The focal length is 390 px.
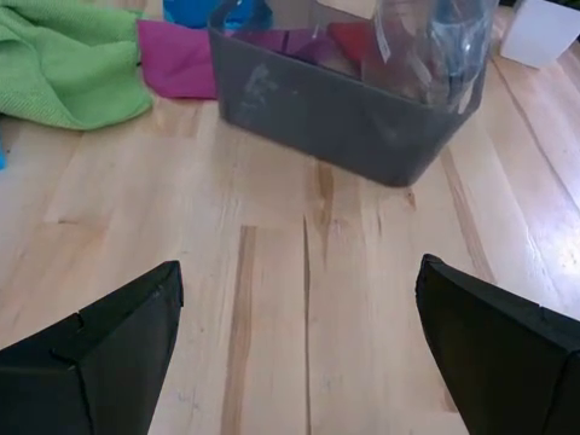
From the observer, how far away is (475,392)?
8.3cm

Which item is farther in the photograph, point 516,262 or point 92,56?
point 92,56

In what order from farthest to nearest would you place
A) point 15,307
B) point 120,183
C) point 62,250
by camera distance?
point 120,183 > point 62,250 > point 15,307

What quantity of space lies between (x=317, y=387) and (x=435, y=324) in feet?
0.461

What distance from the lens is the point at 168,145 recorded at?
0.307 metres

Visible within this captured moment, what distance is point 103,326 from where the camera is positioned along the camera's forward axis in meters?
0.067

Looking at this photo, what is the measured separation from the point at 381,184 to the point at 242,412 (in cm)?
19.6

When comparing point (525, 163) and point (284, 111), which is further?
point (525, 163)

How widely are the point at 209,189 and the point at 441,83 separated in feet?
0.578

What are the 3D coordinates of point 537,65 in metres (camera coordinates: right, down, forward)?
(0.282, -0.174, 0.462)

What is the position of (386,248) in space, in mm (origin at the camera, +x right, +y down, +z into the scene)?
(67, 21, 281)

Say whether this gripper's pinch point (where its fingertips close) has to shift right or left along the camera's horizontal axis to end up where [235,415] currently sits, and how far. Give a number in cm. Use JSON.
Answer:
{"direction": "left", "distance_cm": 3.3}

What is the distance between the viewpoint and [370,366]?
230 millimetres

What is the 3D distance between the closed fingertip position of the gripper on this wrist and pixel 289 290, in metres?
0.143

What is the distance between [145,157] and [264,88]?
0.341 feet

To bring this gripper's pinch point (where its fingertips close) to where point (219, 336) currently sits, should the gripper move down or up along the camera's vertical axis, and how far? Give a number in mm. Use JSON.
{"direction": "down", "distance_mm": 51}

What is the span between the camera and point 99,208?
0.864ft

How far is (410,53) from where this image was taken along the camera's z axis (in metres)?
0.270

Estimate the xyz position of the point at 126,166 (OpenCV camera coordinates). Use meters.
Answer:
(-0.123, -0.039, 0.289)

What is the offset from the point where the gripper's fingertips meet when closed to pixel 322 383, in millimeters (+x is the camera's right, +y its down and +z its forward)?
(13, 75, 111)

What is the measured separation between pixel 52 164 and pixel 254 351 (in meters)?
0.199

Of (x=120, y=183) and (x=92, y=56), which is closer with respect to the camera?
(x=120, y=183)

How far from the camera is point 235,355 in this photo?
22.2 centimetres

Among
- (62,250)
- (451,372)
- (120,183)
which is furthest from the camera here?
(120,183)

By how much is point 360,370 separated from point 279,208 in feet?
0.398

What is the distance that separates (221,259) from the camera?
0.840ft

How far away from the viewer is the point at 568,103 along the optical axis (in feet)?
1.405
